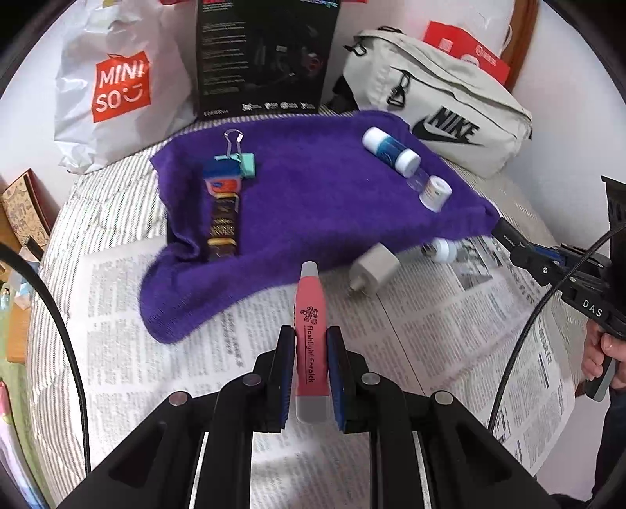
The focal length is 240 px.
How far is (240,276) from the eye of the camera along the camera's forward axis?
0.496 feet

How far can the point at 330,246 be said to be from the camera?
0.541 feet

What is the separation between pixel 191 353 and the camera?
0.146 metres

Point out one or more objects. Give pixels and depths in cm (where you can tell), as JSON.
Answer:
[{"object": "teal binder clip", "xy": [245, 163]}, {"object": "black box", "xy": [266, 59]}, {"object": "white charger cube", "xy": [374, 270], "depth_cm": 16.9}, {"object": "purple towel", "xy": [313, 196], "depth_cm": 23.2}, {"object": "Nike bag", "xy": [442, 114], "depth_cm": 28.3}, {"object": "small white cap", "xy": [444, 251], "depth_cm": 20.0}]

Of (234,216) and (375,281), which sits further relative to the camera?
(234,216)

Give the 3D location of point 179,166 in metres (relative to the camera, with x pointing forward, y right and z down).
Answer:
(0.201, -0.131, -0.107)

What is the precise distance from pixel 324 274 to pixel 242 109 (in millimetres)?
324

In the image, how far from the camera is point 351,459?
116 mm

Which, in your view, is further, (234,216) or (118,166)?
(118,166)

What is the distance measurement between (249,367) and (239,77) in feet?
1.270

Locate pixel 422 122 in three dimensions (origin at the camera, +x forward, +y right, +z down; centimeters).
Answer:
(30.4, 18.4, -24.4)

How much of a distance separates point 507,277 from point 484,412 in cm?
17.1

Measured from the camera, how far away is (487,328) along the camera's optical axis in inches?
7.15

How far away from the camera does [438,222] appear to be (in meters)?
0.198

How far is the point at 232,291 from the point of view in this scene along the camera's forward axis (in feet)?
0.522

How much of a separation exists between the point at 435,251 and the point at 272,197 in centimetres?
16.6

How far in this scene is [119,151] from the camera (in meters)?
0.233
